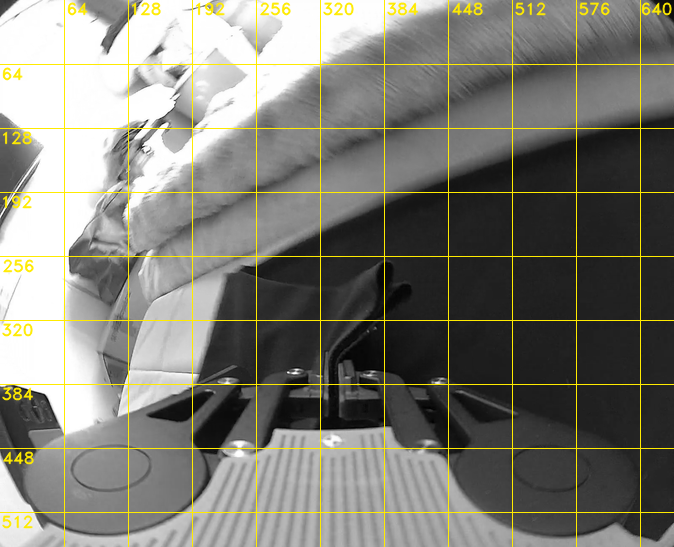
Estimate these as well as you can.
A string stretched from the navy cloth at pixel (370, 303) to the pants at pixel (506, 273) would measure 8.8 centimetres.
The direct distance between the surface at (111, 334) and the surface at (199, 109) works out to 140.3 centimetres.
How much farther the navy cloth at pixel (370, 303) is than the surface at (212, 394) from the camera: 8.0 centimetres.
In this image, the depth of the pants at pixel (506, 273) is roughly 17.2 centimetres.
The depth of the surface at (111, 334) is 100.5 centimetres.
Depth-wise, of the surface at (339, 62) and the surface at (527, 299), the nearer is the surface at (527, 299).
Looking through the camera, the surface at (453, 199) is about 22.4 centimetres away.
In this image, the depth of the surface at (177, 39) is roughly 112.5 centimetres.
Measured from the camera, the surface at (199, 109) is 159.9 centimetres away.
